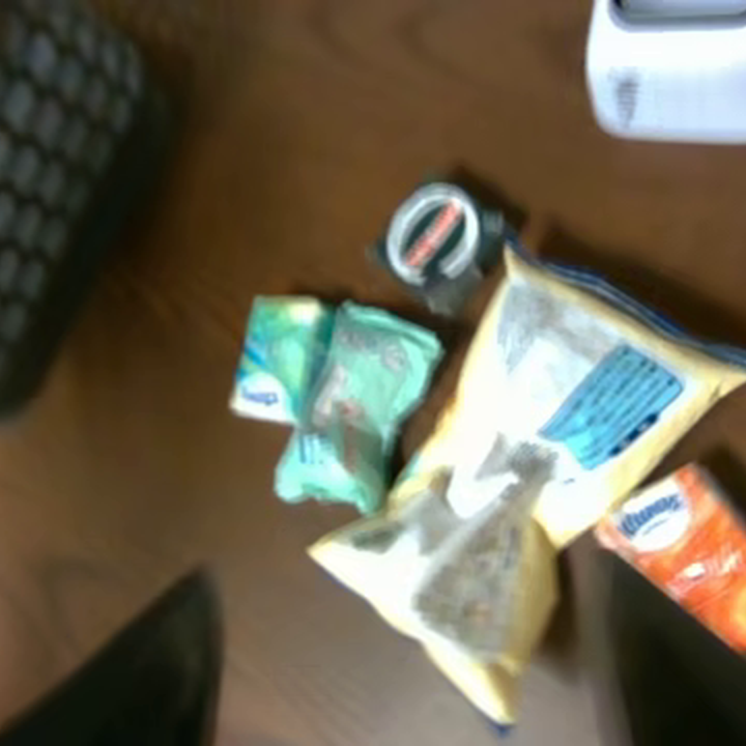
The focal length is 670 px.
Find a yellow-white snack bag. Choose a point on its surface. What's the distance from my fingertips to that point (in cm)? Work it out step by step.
Where the fingertips would meet: at (390, 617), depth ≈ 9.5 cm
Yellow-white snack bag: at (566, 456), depth ≈ 30.6 cm
Ahead = object depth - fingertip depth = 30.6 - 9.5 = 21.1 cm
Right of the fingertips ≈ 8.0 cm
Down from the fingertips ≈ 0.5 cm
Total distance = sqrt(ahead^2 + right^2 + down^2) = sqrt(21.1^2 + 8.0^2 + 0.5^2) = 22.6 cm
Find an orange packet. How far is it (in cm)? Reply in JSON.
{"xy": [705, 558], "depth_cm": 27.9}
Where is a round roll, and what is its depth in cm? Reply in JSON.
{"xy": [429, 228], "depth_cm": 39.1}
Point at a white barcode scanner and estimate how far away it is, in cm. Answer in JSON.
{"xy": [693, 61], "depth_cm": 29.8}
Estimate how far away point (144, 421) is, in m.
0.50
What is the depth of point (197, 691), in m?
0.08
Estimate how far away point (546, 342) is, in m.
0.31
